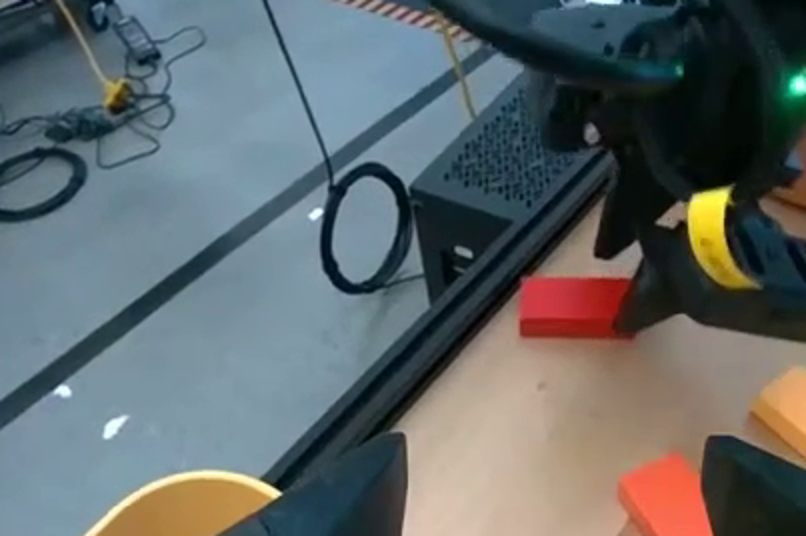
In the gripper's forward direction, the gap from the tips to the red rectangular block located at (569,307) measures 0.218 m.
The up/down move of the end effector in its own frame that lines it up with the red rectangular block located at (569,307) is 0.030 m down.
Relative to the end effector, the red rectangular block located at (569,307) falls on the right.
